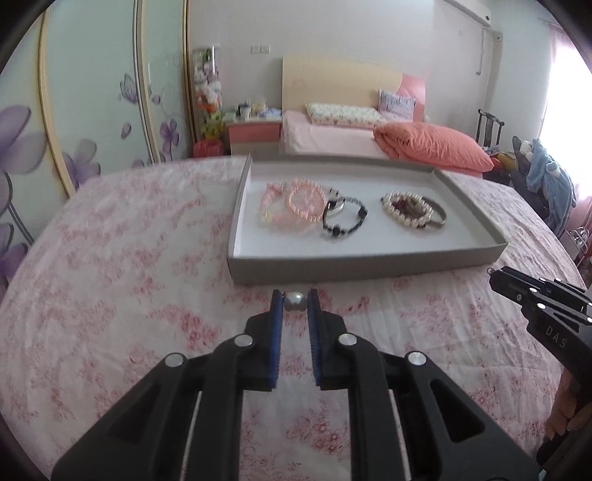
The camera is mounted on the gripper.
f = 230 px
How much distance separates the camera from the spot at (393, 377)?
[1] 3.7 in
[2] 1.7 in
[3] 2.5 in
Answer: [3]
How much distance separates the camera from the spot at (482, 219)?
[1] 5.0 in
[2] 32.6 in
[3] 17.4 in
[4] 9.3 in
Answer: [4]
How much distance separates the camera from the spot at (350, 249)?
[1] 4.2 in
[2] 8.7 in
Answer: [2]
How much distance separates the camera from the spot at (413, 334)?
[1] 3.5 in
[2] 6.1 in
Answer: [2]
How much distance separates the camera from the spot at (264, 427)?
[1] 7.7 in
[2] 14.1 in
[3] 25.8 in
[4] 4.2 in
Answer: [4]
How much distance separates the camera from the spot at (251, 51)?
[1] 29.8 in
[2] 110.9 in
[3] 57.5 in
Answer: [3]
